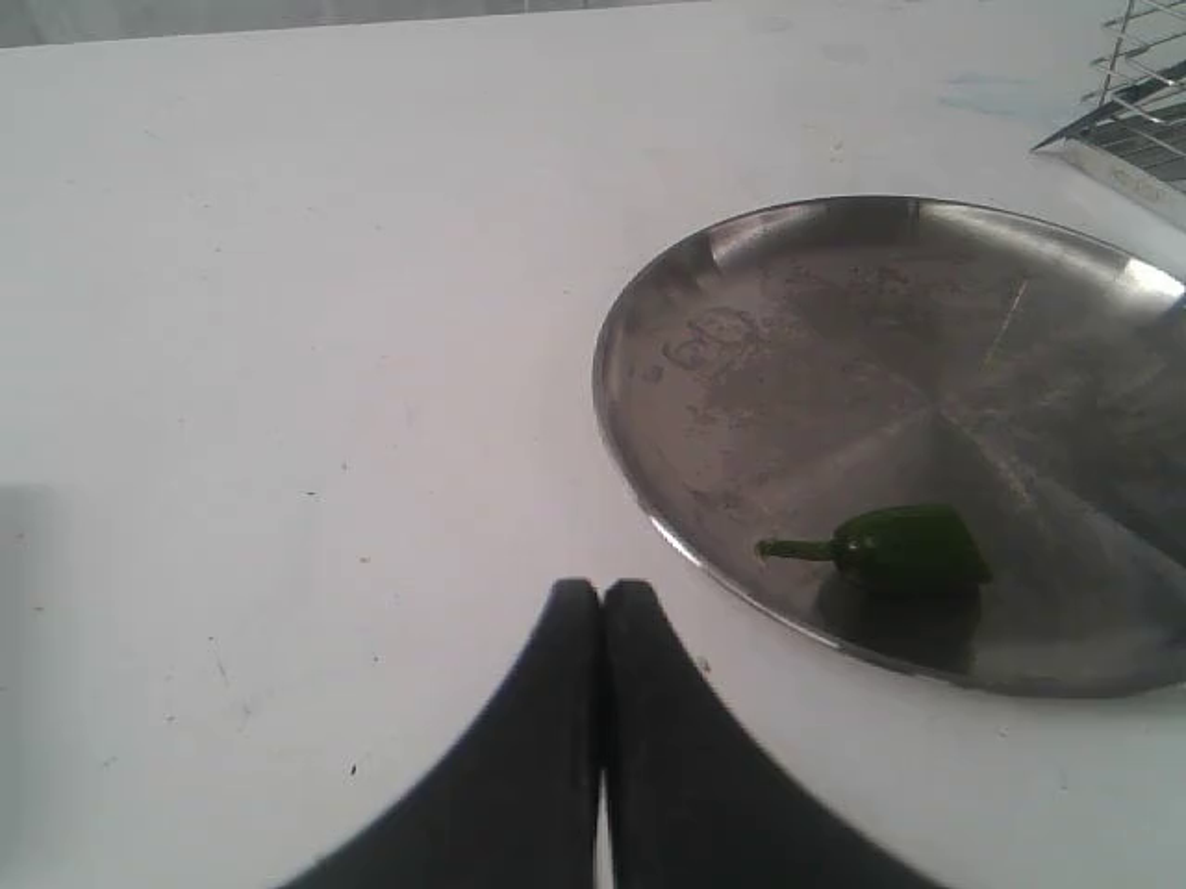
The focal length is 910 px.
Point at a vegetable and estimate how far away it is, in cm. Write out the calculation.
Location: (920, 547)
Opposite edges: (760, 556), (975, 544)
Size in the image = √((975 - 760)² + (556 - 544)²) = 215 px
True size ≈ 6.3 cm
Distance from the camera = focal length · true size / size in the image = 910 · 6.3 / 215 = 26.7 cm
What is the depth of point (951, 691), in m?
0.253
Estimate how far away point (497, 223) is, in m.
0.447
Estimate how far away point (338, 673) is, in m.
0.255
